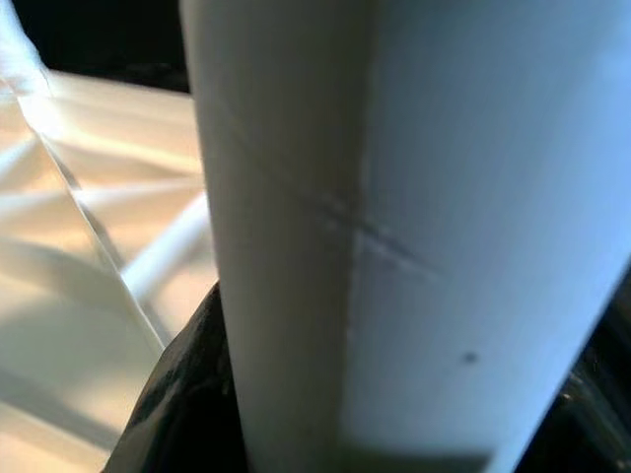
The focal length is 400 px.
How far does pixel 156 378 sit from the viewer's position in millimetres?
64

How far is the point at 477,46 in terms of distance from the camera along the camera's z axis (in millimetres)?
39

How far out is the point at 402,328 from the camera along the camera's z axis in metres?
0.051

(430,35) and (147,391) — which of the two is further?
(147,391)

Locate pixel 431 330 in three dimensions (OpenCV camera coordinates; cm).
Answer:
(1.5, 1.3, 5.1)

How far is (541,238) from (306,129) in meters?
0.031

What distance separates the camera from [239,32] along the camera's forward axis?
1.73 inches

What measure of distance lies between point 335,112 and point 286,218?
14mm

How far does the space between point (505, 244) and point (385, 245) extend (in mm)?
14

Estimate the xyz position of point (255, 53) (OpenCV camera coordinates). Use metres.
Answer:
(-0.007, -0.020, 0.044)

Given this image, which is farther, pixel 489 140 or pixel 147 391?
pixel 147 391

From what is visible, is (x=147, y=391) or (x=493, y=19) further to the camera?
(x=147, y=391)

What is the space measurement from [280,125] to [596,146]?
36 mm

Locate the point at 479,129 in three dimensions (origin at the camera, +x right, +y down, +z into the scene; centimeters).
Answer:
(1.7, -1.1, 4.2)

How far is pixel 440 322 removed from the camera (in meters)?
0.051

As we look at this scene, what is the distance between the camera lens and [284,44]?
0.137ft

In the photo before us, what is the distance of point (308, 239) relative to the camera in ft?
0.163

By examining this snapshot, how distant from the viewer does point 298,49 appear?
42 mm

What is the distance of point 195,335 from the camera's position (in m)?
0.065

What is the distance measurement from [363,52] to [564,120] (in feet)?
0.075
